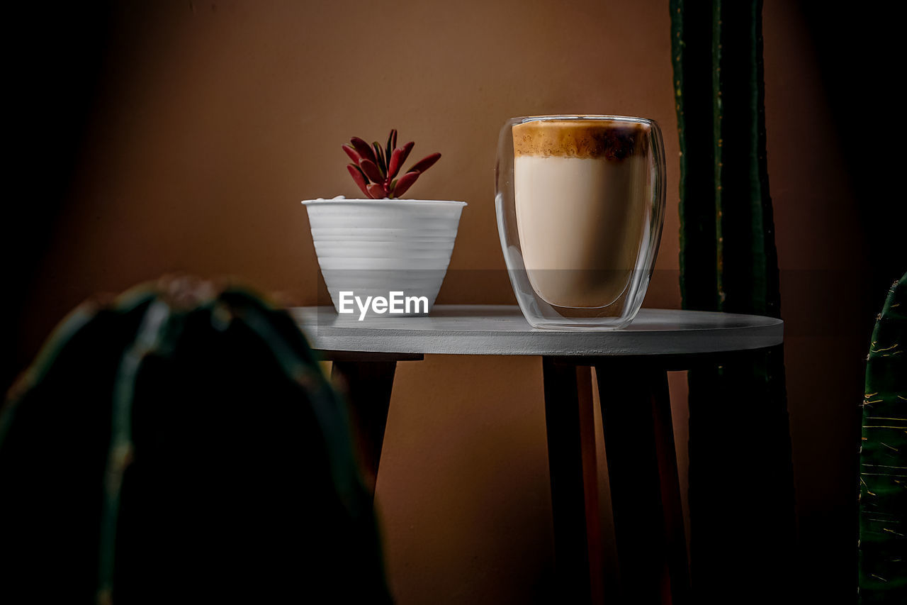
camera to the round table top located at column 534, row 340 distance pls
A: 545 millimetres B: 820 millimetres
A
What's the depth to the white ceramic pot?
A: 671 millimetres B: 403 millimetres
A
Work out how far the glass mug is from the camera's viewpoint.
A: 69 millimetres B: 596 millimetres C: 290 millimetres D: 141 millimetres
B
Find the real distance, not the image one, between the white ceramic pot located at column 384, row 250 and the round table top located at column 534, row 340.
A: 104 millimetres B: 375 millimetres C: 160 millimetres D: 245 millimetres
C
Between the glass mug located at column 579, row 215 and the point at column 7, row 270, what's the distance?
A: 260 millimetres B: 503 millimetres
B
